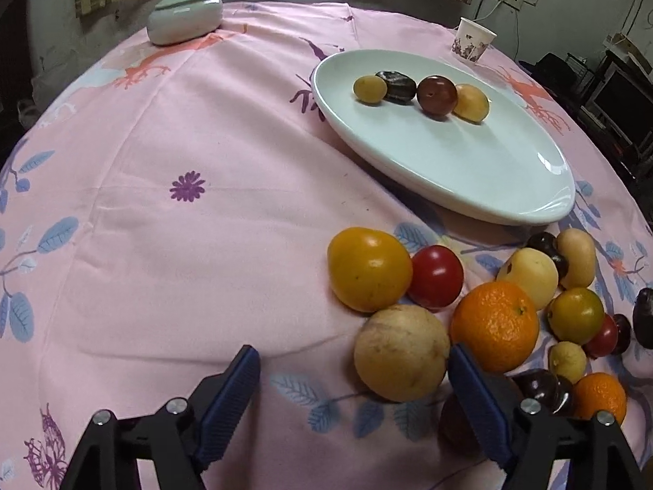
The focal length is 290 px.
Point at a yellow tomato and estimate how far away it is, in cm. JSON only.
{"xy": [369, 266], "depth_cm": 12.1}
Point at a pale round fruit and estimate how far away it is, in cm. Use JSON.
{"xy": [400, 353], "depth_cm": 10.6}
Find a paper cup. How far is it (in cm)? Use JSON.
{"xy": [471, 40], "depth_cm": 35.7}
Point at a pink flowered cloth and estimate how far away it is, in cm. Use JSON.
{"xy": [157, 229], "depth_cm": 14.1}
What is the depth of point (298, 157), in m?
0.186
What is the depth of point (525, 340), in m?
0.115
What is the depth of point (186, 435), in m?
0.062
